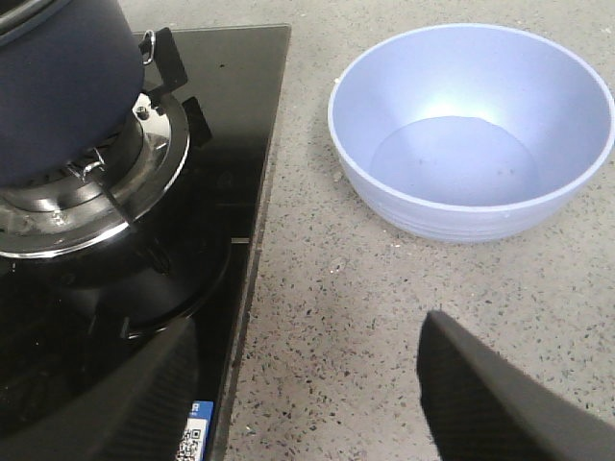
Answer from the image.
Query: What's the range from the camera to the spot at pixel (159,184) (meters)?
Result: 0.333 meters
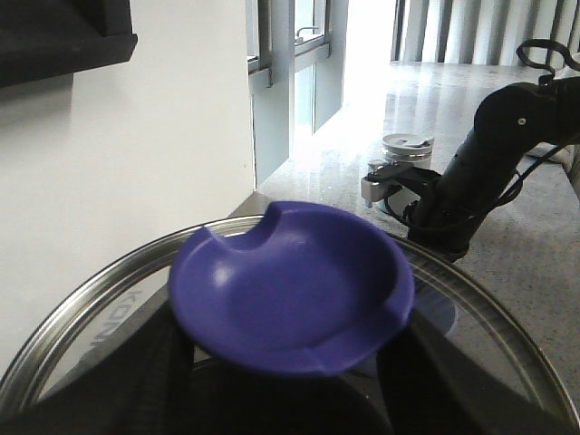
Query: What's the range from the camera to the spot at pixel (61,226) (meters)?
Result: 0.427 meters
